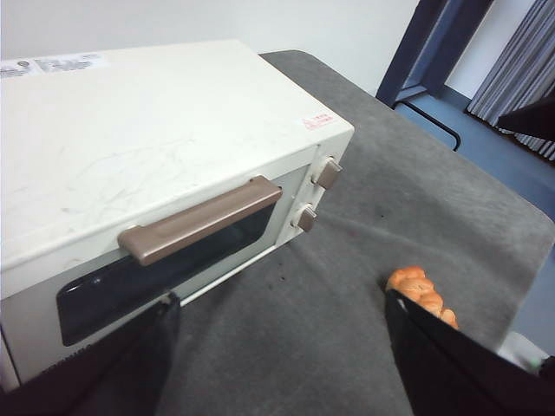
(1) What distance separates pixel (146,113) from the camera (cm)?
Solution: 34.7 cm
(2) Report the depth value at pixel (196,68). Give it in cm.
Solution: 43.4 cm
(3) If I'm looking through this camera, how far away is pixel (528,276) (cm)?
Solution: 67.7 cm
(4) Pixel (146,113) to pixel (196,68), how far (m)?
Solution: 0.114 m
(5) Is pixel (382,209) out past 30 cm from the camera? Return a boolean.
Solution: True
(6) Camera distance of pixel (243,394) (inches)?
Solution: 15.7 in
